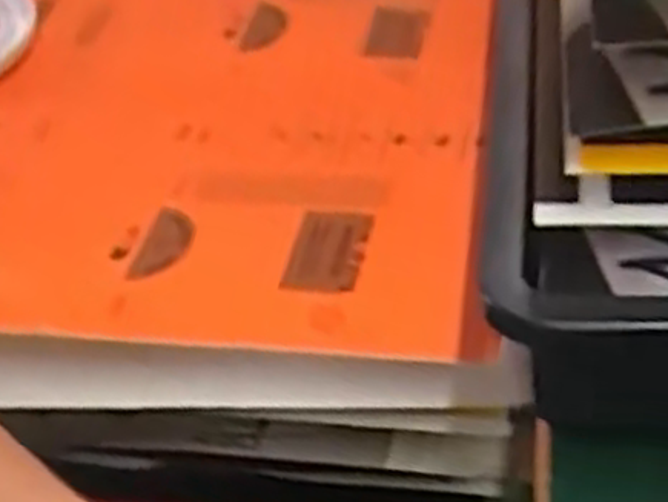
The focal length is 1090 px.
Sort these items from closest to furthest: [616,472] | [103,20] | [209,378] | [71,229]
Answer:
[616,472] < [209,378] < [71,229] < [103,20]

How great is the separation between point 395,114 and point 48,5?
0.899 feet

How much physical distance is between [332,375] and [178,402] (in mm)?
84

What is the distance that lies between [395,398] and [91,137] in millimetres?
258

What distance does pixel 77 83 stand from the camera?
71.7cm

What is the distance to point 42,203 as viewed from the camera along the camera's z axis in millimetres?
633

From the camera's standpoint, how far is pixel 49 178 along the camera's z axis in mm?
652

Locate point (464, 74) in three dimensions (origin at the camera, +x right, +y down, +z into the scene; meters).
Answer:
(0.078, -0.105, 0.655)

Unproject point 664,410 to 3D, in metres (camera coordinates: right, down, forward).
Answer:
(0.116, 0.056, 0.372)

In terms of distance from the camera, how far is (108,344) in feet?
1.825

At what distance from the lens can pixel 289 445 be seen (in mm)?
607

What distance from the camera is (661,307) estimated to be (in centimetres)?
34.2

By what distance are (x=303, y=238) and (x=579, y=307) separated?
10.63 inches

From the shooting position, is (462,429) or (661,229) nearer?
(661,229)

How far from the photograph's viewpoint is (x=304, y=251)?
1.940 ft

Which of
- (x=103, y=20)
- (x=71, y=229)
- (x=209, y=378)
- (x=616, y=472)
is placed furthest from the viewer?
(x=103, y=20)

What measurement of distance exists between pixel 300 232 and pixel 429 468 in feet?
0.489

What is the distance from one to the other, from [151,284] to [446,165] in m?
0.180

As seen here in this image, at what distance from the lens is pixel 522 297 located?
35.8 centimetres

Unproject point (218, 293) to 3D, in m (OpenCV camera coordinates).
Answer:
(-0.059, 0.023, 0.579)

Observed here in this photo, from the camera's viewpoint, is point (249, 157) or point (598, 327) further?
point (249, 157)

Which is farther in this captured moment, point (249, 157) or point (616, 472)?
point (249, 157)

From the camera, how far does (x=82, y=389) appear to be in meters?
0.576
